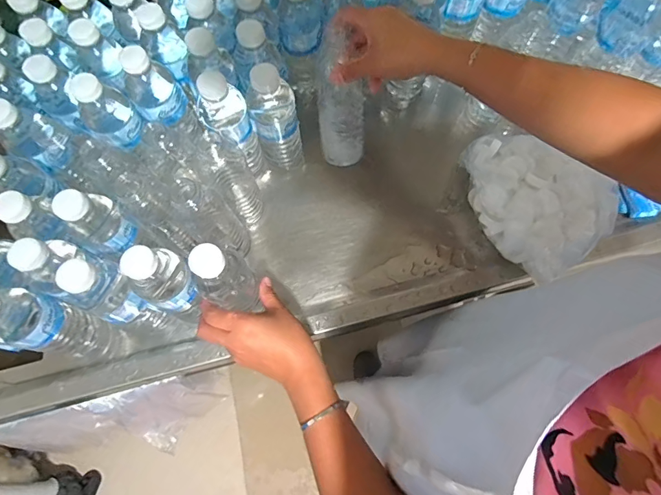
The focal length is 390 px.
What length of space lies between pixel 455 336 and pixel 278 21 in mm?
445

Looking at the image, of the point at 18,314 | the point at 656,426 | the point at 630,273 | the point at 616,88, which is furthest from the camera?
the point at 18,314

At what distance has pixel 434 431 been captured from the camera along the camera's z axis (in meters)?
0.282

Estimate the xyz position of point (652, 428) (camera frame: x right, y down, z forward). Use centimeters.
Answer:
(14.8, 8.3, 18.1)

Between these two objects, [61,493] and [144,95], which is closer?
[144,95]

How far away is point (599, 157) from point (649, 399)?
25.9cm

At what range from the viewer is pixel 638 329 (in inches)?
8.40

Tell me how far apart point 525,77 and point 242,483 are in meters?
1.340

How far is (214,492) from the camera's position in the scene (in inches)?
48.93

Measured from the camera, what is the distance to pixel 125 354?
50.5 cm

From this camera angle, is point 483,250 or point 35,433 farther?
point 35,433

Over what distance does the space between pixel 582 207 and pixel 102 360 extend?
0.626 meters

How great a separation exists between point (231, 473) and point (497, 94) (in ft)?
4.341

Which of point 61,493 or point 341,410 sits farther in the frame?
point 61,493

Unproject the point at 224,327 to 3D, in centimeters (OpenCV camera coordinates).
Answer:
(-11.3, 8.5, 42.0)

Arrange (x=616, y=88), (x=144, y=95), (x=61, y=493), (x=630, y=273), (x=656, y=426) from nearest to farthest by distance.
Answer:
(x=656, y=426)
(x=630, y=273)
(x=616, y=88)
(x=144, y=95)
(x=61, y=493)

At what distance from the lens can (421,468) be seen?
0.921 ft

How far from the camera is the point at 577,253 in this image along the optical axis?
47.3 centimetres

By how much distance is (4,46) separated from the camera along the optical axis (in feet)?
1.541

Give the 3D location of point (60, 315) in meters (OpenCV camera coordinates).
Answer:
(-0.296, 0.075, 0.432)

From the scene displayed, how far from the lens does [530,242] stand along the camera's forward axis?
0.463 meters

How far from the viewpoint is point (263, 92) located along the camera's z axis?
1.420 feet

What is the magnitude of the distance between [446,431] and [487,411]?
0.132ft
